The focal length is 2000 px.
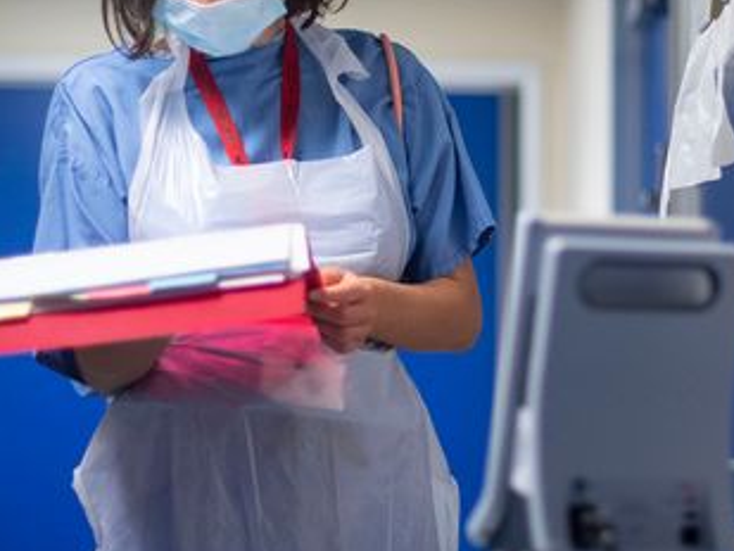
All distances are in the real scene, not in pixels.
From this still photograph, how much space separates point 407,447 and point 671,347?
57 cm

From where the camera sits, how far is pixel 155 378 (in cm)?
176

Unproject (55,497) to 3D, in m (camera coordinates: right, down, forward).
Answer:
(-0.85, 0.61, 5.55)

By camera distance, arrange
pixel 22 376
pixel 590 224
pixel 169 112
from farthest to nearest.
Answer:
pixel 22 376 > pixel 169 112 > pixel 590 224

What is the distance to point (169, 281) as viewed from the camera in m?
1.53

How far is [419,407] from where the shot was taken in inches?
73.0

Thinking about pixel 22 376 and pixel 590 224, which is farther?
pixel 22 376

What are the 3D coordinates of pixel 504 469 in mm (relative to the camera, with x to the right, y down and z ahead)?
(90, 127, 1313)

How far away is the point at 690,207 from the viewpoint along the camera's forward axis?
11.8 ft

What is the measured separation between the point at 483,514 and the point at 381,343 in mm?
503

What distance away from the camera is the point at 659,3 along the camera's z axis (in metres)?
4.04

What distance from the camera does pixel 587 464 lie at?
127 cm

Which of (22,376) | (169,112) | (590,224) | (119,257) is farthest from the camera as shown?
(22,376)

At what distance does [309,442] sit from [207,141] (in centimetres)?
29

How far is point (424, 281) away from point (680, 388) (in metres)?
0.61

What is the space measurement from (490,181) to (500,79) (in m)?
0.29

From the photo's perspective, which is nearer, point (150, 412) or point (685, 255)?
point (685, 255)

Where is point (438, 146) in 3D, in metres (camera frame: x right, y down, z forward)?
(0.07, -0.12, 1.89)

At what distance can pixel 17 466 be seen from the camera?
18.2 ft

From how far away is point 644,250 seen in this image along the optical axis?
1.26m

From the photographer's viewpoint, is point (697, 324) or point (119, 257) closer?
point (697, 324)

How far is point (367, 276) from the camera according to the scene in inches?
69.7

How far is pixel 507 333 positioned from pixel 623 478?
119 millimetres
